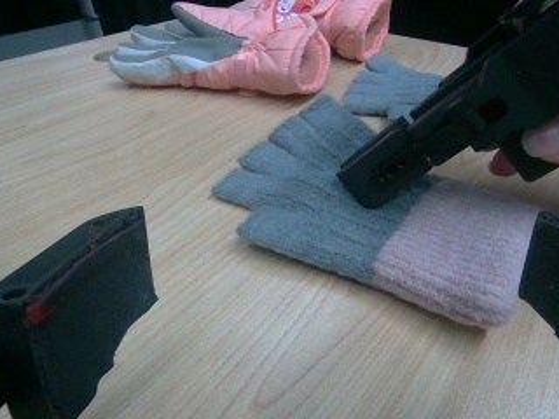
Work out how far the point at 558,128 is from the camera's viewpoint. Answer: 13.0 centimetres
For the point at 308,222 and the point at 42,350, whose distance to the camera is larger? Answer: the point at 308,222
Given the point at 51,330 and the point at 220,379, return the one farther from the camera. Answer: the point at 220,379
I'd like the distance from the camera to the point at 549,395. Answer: 12.0 centimetres
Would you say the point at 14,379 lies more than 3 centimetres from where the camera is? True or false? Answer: true
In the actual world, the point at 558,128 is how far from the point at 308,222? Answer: 10.5 centimetres
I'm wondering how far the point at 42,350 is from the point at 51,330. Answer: 0.3 centimetres
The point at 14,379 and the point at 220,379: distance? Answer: 7.9 centimetres
